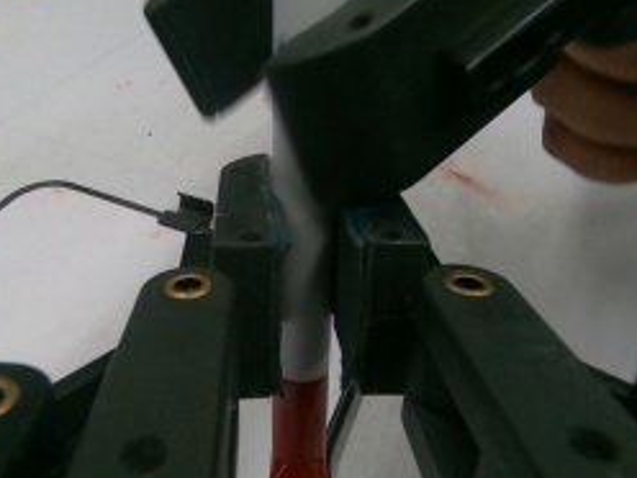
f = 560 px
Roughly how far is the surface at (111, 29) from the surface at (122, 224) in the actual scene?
0.210 m

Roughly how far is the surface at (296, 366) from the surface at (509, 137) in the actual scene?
0.244 m

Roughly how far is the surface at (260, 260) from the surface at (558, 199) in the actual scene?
0.224 m

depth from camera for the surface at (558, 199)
0.262 m

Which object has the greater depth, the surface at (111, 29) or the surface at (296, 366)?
the surface at (111, 29)

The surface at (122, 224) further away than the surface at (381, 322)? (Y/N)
Y

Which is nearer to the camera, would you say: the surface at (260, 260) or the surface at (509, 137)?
the surface at (260, 260)

